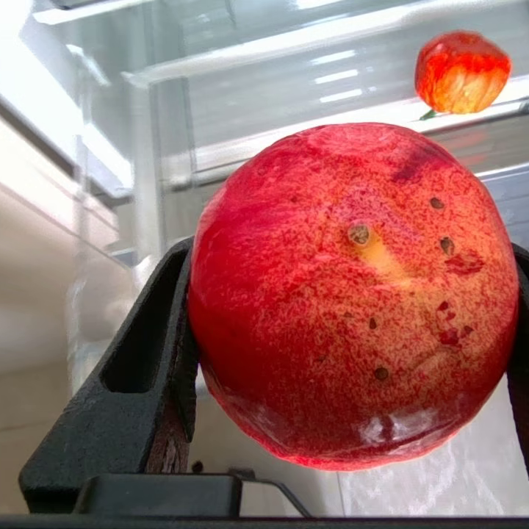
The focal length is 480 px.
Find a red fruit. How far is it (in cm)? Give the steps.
Location: (462, 70)
Edges: (459, 113), (466, 31)
Span in the image = sqrt((466 - 459)^2 + (113 - 31)^2) = 82 px
Physical span ≈ 7.2 cm
Distance = focal length * physical span / span in the image = 480 * 7.2 / 82 = 42.1 cm
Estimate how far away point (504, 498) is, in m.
1.08
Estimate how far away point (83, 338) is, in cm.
29.7
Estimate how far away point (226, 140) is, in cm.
49.2
